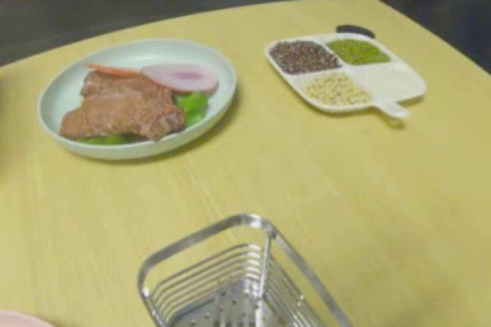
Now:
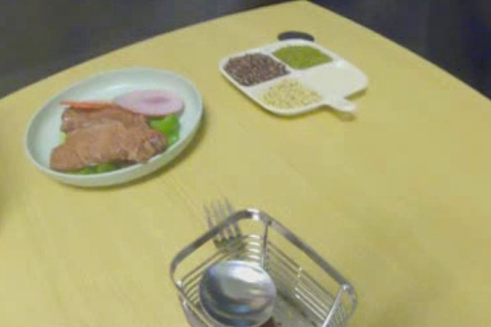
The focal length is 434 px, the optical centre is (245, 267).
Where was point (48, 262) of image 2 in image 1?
[32, 235]
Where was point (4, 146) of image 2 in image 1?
[20, 103]
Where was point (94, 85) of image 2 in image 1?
[126, 52]
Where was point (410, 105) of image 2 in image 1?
[466, 120]
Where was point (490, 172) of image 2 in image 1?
out of view
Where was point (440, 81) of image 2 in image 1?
out of view
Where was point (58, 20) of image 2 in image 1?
out of view
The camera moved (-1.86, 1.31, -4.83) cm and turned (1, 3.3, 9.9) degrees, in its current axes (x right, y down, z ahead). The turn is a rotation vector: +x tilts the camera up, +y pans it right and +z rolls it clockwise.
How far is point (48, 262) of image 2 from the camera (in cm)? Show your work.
Match in image 1: (32, 235)
Lens distortion: too large to triangulate
Depth by eye ~ 37.0 cm
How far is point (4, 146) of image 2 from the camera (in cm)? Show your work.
Match in image 1: (20, 103)
Lens distortion: too large to triangulate
Depth by eye ~ 45.8 cm
